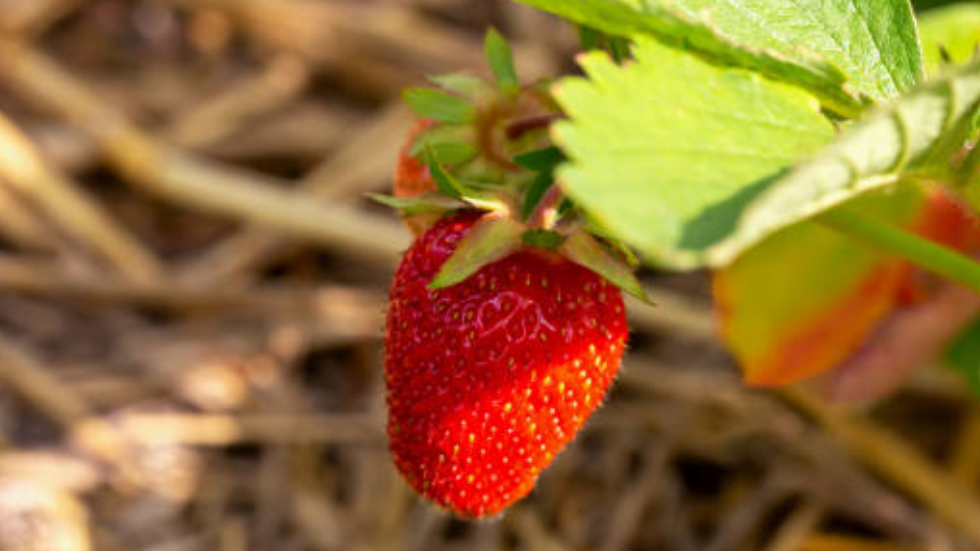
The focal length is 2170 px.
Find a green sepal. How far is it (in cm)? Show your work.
Position in the image: (416, 203)
Opposite edges: (364, 195), (464, 207)
Size in pixels = sqrt((464 - 364)**2 + (207 - 195)**2) = 101 px
True size ~ 1.4 cm
Distance = focal length * true size / size in pixels = 2170 * 1.4 / 101 = 30.1 cm
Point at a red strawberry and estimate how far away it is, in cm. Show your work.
Position in the image: (493, 368)
Opposite edges: (439, 503), (540, 249)
Size in pixels = sqrt((540 - 439)**2 + (503 - 249)**2) = 273 px
True size ~ 3.7 cm
Distance = focal length * true size / size in pixels = 2170 * 3.7 / 273 = 29.4 cm
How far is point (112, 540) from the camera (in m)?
0.43
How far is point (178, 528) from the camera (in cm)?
43.8
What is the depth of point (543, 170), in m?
0.29
